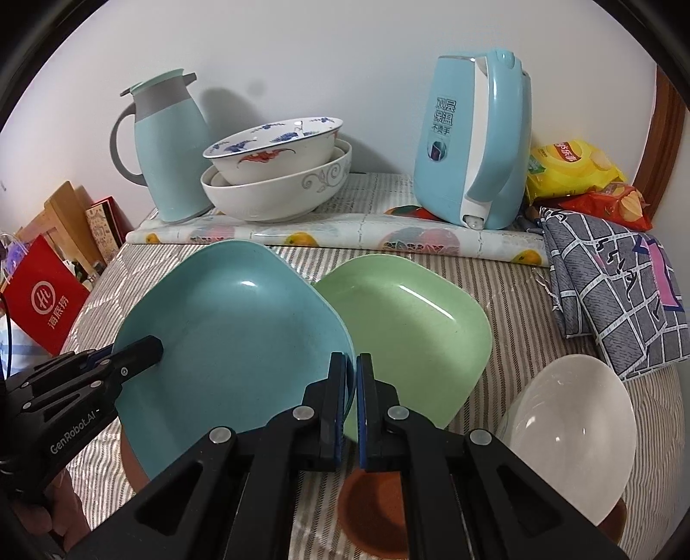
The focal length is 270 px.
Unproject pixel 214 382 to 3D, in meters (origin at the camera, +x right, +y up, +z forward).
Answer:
(-0.083, -0.054, 0.140)

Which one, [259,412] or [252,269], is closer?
[259,412]

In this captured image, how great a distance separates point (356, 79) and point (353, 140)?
0.338 feet

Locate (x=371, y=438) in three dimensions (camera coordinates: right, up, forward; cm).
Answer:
(0.6, -4.2, 6.9)

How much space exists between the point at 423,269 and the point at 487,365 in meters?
0.098

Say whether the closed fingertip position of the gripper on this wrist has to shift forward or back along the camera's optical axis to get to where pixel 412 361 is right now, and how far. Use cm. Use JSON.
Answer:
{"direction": "forward", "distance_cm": 7.2}

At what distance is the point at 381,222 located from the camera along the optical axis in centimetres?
26.8

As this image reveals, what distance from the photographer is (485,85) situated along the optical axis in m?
0.162

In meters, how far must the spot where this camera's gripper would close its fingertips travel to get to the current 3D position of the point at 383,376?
0.075

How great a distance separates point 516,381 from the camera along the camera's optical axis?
0.179 m

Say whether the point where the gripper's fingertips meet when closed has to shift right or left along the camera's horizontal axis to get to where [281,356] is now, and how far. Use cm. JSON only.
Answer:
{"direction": "left", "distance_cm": 4.1}

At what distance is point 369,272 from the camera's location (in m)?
0.237

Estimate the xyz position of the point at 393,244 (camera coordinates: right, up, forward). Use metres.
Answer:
(0.043, 0.050, 0.262)

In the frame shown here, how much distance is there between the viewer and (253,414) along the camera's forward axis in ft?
0.429

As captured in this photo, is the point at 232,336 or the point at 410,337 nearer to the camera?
the point at 232,336

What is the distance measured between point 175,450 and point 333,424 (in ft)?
0.375

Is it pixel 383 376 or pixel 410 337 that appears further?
pixel 410 337

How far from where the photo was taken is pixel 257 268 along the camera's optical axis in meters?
0.161

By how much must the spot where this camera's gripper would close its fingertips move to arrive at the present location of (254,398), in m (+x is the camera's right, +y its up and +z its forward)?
(-0.056, -0.023, 0.006)

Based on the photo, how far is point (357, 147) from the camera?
1.247ft

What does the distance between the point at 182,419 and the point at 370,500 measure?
0.128m

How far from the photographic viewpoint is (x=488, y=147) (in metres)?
0.167

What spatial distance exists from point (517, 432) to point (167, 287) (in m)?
0.232

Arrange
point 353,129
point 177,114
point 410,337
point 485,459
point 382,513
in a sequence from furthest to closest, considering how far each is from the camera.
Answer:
1. point 353,129
2. point 177,114
3. point 410,337
4. point 382,513
5. point 485,459

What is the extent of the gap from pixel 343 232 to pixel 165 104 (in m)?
0.320

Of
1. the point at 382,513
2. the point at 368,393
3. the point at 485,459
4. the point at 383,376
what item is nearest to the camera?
the point at 485,459

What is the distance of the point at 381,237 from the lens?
0.261 m
